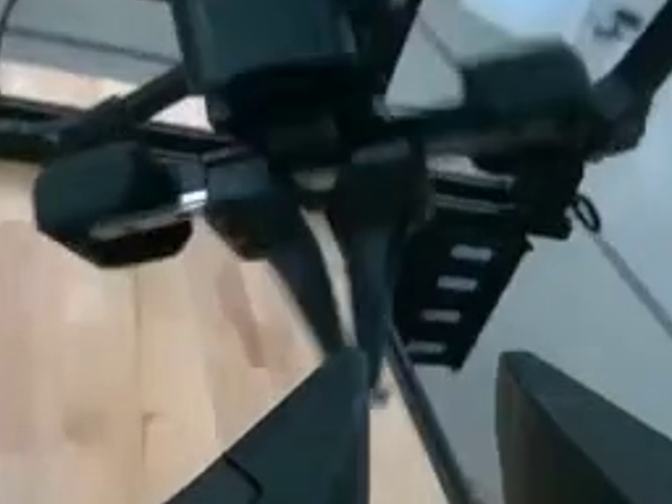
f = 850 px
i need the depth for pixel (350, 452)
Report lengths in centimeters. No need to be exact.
Roughly 8 cm
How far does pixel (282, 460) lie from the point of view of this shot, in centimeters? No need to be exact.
Roughly 7 cm
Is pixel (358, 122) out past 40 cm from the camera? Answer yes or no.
No
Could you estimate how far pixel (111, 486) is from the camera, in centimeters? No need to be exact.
Roughly 49 cm
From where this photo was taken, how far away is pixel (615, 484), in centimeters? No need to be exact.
Roughly 7 cm
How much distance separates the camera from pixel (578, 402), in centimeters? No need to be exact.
Roughly 9 cm
